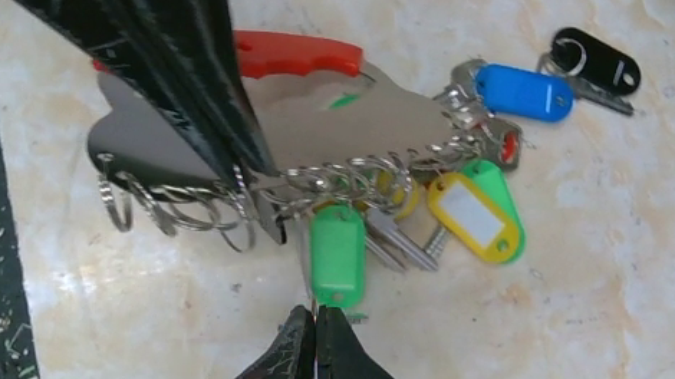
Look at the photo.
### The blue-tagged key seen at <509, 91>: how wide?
Measured across, the blue-tagged key seen at <509, 91> comes to 21 mm.

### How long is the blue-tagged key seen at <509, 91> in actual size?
A ruler laid along the blue-tagged key seen at <509, 91> would read about 48 mm.

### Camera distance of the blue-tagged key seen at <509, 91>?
The blue-tagged key seen at <509, 91> appears at a camera distance of 256 mm.

